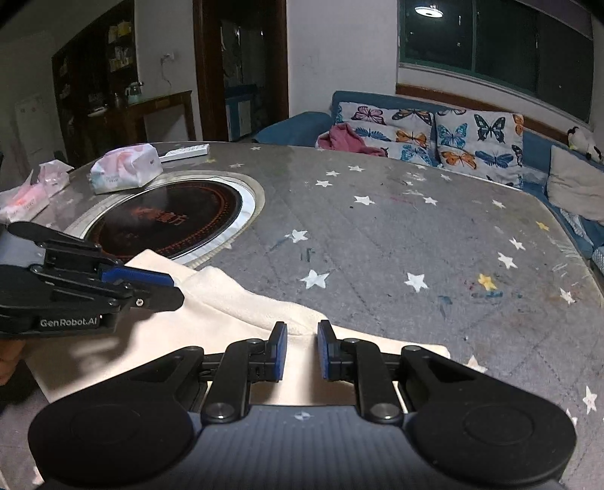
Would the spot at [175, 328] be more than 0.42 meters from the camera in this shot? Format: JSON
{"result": false}
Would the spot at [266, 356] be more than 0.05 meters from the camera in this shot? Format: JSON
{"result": true}
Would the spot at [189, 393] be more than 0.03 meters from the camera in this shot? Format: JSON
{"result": true}
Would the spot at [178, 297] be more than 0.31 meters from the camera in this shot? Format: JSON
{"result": false}
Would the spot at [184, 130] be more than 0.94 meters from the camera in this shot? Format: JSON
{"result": true}
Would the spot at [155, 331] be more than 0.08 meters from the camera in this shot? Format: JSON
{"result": true}
